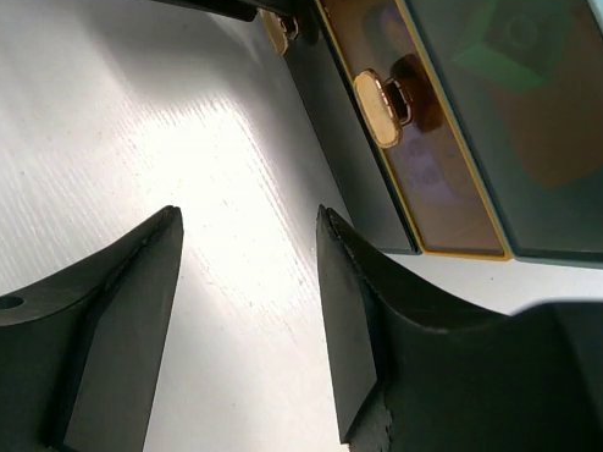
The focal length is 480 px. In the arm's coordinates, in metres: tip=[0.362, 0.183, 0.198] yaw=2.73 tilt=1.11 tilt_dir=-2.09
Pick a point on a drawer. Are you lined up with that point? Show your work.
Drawer: pixel (527, 67)
Spot straight below the gripper: (202, 244)
Gap right in the picture ≈ 0.082 m
Gap up in the picture ≈ 0.047 m
Picture right, in the arm's axes = (cos(yaw), sin(yaw)) = (cos(2.73), sin(2.73)) = (-0.916, 0.400)
Picture up, in the arm's axes = (-sin(yaw), cos(yaw)) = (-0.400, -0.916)
Move = gap right × picture right + gap up × picture up = 0.082 × (-0.916, 0.400) + 0.047 × (-0.400, -0.916) = (-0.094, -0.010) m
Target = tip + move = (0.362, 0.183) + (-0.094, -0.010) = (0.268, 0.173) m
Distance to move = √((-0.094)² + (-0.010)²) = 0.095 m
Lined up (within 0.02 m)? 0.095 ≥ 0.02, so no
